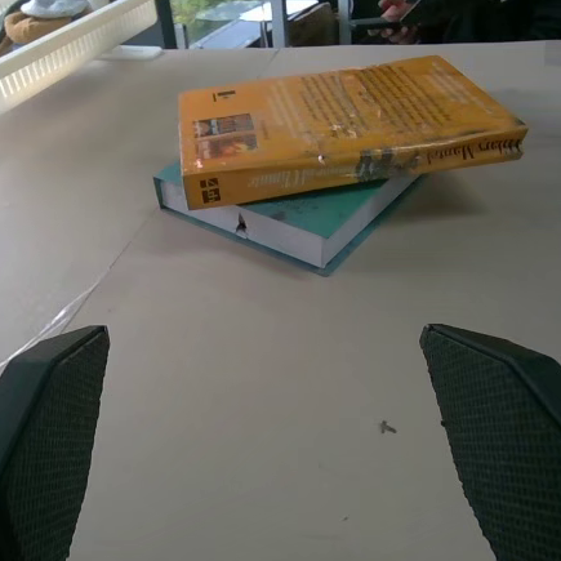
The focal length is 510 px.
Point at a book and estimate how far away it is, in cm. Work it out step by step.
Position in the image: (276, 136)
Edges: (181, 152), (497, 103)
Span in pixels = √((497 - 181)² + (152 - 103)²) = 320 px
Actual span ≈ 22.4 cm
Depth = focal length · actual span / span in pixels = 510 · 22.4 / 320 = 35.7 cm
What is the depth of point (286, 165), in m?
0.333
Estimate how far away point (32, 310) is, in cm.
33.3
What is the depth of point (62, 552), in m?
0.074
